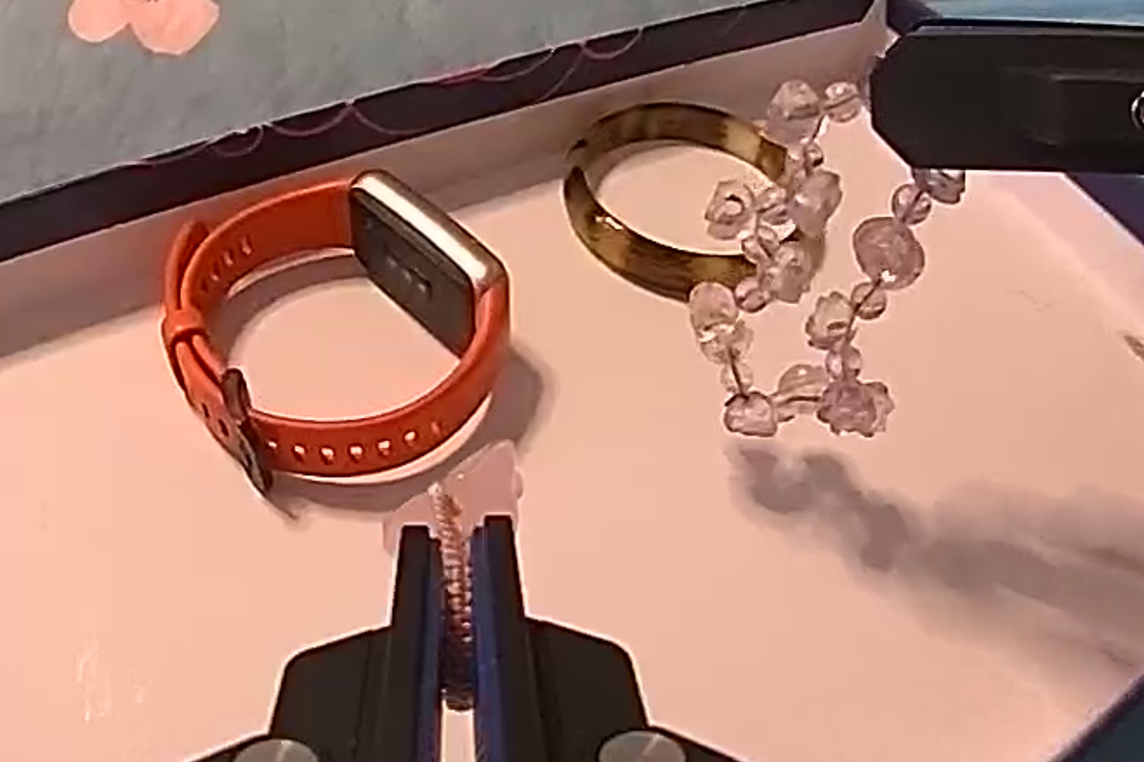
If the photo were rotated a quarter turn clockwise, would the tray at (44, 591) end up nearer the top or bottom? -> top
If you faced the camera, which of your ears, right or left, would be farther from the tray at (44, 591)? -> left
